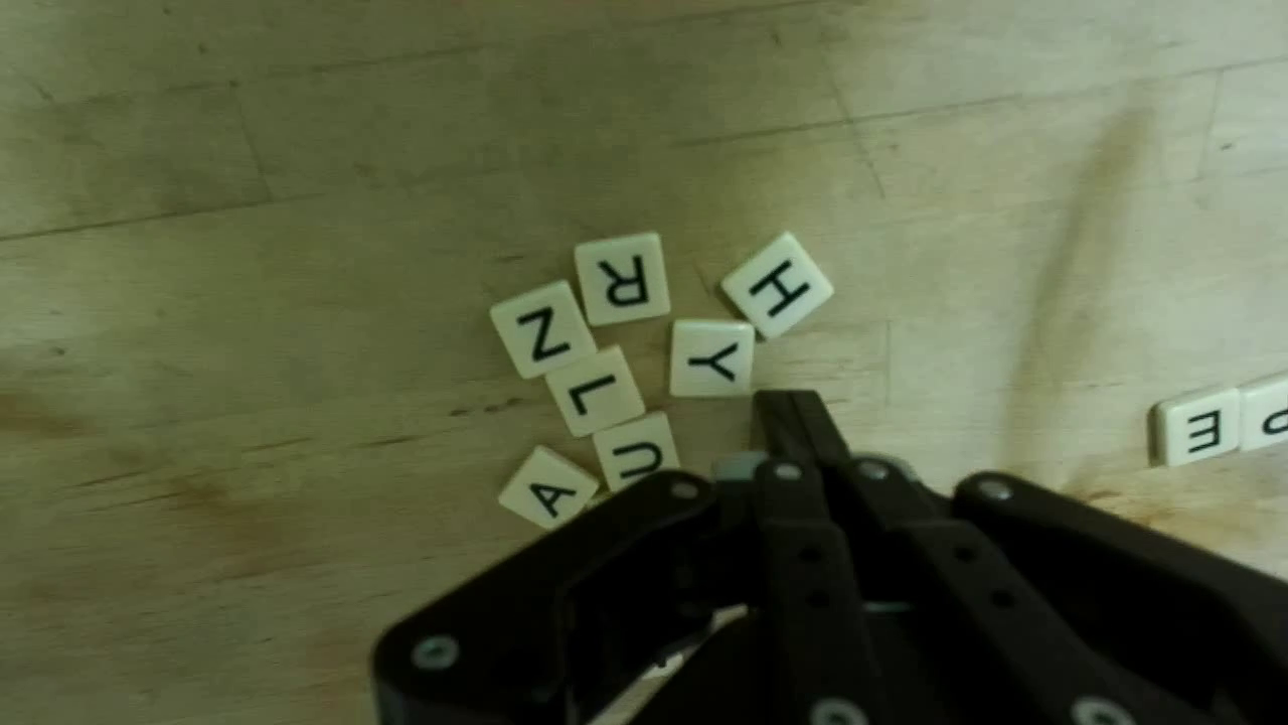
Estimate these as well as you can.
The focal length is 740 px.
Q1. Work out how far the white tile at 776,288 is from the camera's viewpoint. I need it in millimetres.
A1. Roughly 164 millimetres from the viewpoint.

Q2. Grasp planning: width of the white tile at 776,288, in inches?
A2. Close to 0.7 inches.

